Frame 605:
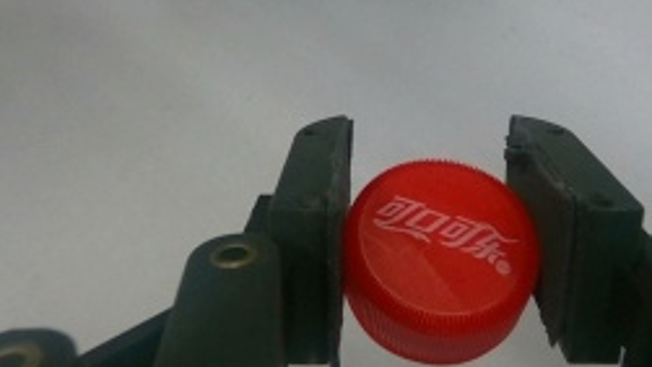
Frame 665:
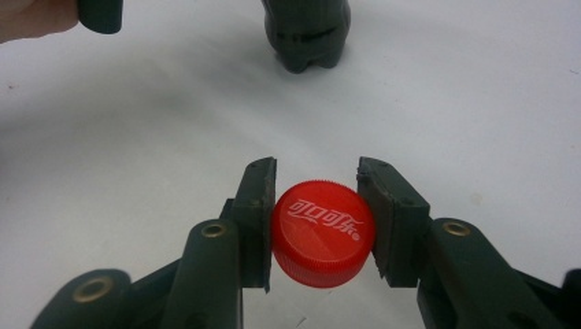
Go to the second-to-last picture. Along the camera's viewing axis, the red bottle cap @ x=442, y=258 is 0.080 m out.
